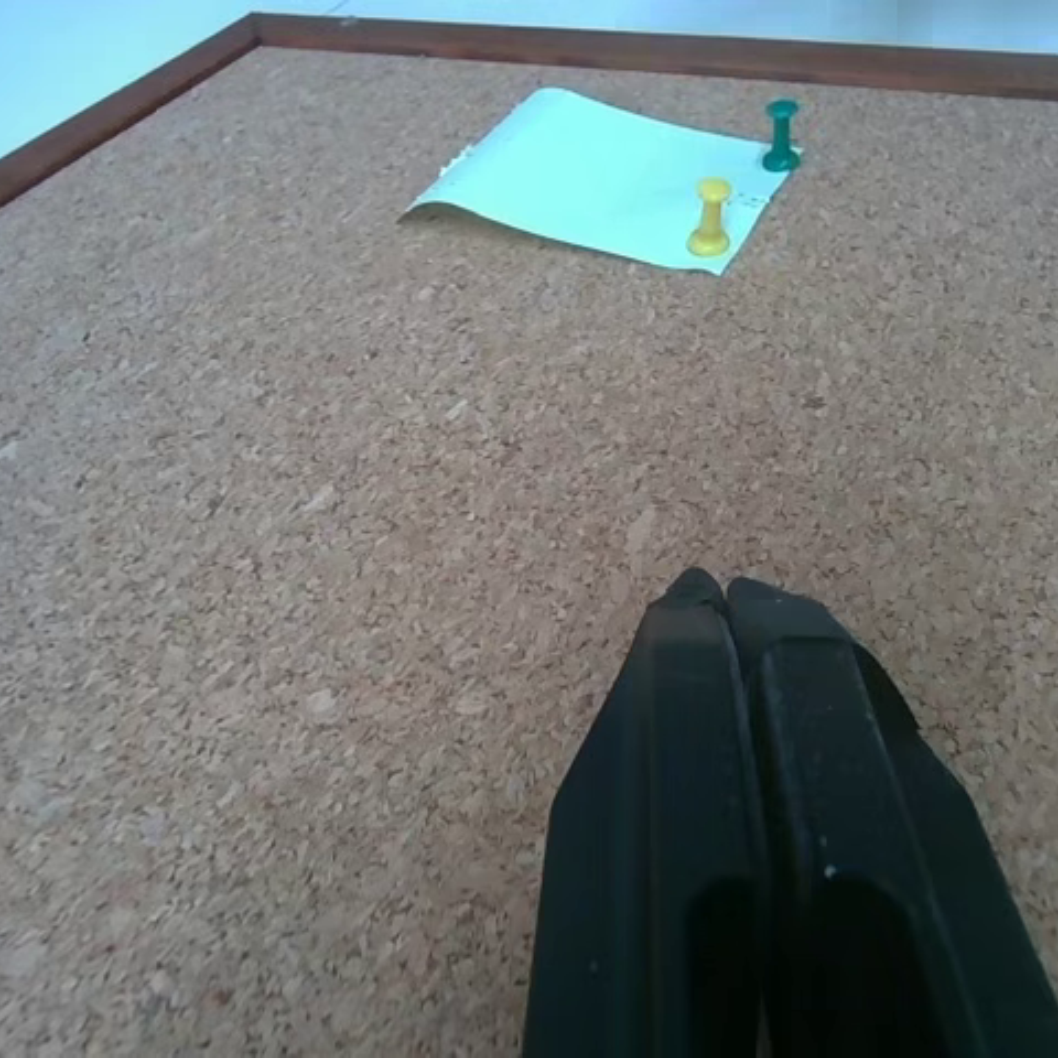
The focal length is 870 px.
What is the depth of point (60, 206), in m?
0.20
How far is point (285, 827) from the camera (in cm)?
9.6
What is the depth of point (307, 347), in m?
0.15
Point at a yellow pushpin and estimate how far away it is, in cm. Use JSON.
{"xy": [710, 241], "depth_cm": 16.0}
